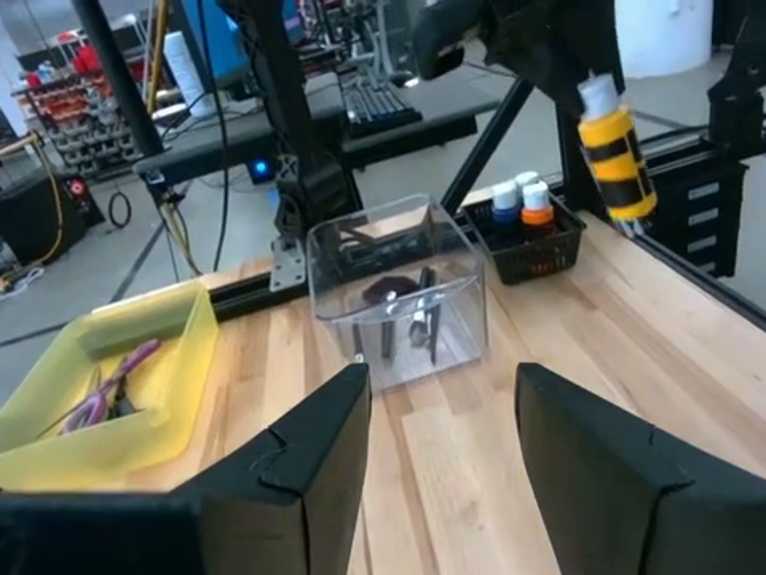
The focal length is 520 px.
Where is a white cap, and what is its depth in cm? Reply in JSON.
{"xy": [600, 96], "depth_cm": 34.4}
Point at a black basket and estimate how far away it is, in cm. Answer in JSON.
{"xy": [525, 257], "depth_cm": 57.4}
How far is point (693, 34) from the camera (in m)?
3.79
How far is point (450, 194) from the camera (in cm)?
67.9
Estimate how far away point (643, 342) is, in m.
0.46
